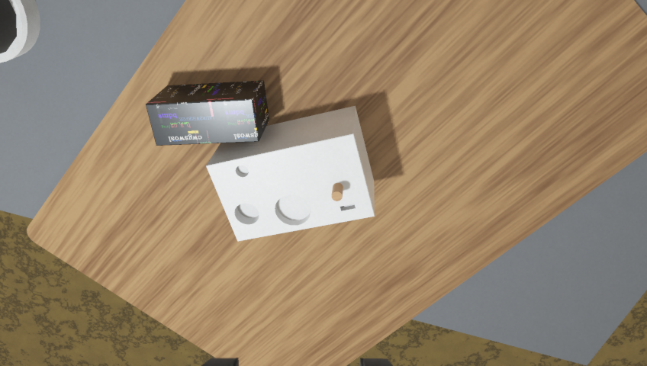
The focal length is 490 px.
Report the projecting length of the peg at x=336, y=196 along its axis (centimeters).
1.6
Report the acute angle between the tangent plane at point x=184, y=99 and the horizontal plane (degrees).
88
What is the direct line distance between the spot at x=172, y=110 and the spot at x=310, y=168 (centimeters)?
12.9
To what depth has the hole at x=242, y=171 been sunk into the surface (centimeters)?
0.6
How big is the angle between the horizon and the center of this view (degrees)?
61
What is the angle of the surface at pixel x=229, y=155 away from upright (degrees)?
0
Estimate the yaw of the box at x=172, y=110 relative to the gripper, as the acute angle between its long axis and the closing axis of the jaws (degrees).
4
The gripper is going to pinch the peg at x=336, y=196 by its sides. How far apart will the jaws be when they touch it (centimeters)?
0.9
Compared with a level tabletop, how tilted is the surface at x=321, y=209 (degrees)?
0
